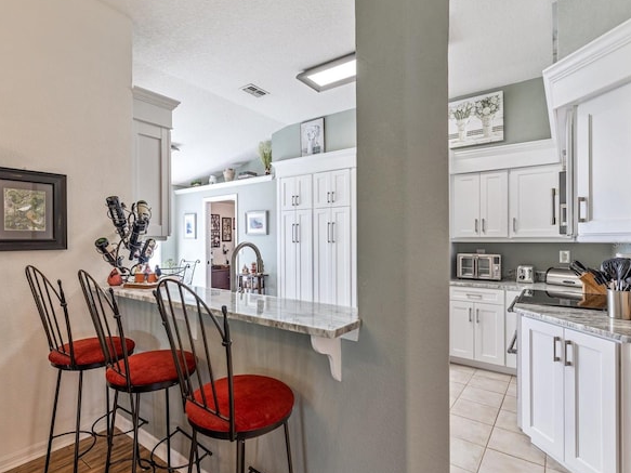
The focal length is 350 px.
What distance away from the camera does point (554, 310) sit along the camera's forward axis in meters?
2.20

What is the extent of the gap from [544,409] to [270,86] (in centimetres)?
388

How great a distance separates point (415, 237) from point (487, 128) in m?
3.57

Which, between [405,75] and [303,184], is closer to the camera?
[405,75]

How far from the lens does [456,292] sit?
388 centimetres

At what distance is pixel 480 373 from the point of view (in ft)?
11.9

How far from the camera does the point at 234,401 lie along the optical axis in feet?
4.10

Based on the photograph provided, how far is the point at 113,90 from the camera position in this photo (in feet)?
8.37

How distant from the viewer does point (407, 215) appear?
1155mm

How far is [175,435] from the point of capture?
2.01 metres

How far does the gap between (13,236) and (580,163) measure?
3.50m

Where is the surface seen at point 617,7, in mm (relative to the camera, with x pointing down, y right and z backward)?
(-1268, 1669, -1994)

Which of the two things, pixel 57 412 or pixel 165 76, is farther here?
pixel 165 76

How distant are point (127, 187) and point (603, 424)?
3.28 m

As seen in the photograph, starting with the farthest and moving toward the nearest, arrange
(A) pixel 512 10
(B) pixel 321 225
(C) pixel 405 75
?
(B) pixel 321 225, (A) pixel 512 10, (C) pixel 405 75

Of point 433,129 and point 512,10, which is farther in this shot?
point 512,10

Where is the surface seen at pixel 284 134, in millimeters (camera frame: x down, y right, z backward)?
(-1599, -498, -5504)

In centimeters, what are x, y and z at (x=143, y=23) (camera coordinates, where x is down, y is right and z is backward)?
(-166, -134, -272)

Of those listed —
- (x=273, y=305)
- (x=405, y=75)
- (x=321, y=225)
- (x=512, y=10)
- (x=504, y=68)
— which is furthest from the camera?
(x=321, y=225)

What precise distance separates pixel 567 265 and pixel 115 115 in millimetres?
4439

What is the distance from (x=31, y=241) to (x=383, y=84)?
2.25 metres

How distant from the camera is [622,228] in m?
1.98

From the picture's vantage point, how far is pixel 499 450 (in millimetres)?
2282
